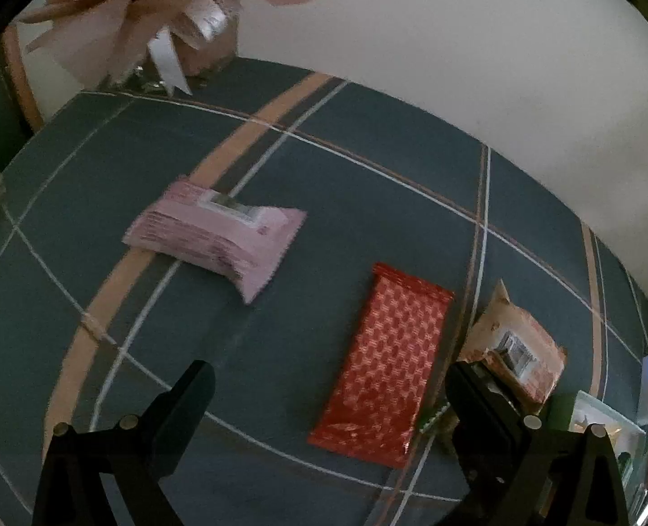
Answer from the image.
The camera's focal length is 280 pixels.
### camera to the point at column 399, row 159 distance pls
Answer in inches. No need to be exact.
~10 inches.

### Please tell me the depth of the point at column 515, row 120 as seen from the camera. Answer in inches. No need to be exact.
~10 inches.

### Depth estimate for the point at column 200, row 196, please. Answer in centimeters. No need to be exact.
~15 centimeters.

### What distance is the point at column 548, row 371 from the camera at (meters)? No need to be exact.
~0.13 meters.

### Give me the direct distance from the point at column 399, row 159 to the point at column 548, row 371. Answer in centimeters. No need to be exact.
~22 centimeters.

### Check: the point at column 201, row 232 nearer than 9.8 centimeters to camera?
No.

